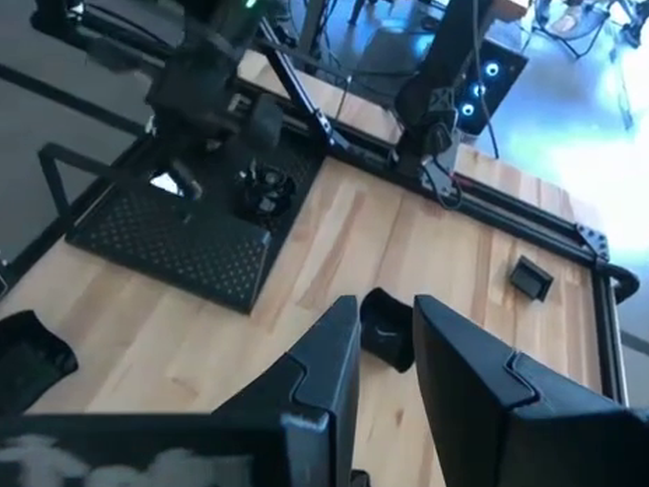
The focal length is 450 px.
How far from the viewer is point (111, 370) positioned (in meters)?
0.481

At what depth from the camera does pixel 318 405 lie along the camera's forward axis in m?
0.061

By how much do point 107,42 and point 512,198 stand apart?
2.123ft

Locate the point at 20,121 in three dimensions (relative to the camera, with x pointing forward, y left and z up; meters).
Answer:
(1.687, 1.086, 0.439)

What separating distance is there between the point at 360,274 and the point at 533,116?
2.574 meters

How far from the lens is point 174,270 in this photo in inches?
22.13

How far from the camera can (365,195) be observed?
0.723 meters

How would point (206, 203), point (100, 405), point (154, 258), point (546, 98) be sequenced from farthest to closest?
point (546, 98) → point (206, 203) → point (154, 258) → point (100, 405)

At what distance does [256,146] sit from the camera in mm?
468

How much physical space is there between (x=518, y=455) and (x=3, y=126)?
2.009 m

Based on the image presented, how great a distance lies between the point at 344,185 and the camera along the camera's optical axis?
0.724 metres

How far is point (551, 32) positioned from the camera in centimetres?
342.4

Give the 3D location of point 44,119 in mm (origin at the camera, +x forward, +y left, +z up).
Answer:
(1719, 1023, 453)

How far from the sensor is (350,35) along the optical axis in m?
2.606

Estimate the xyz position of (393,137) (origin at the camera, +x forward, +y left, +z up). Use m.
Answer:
(0.824, -0.127, 0.192)

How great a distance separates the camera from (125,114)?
1.835 m

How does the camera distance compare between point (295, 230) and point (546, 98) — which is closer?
point (295, 230)

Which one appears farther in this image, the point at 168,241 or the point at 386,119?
the point at 386,119

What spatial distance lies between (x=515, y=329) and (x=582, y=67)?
3.476 m

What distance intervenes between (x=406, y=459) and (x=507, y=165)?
0.586 meters

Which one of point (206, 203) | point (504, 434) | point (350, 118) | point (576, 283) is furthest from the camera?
point (350, 118)

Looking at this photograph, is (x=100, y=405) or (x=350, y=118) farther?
(x=350, y=118)

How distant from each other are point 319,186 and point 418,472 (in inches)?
16.36
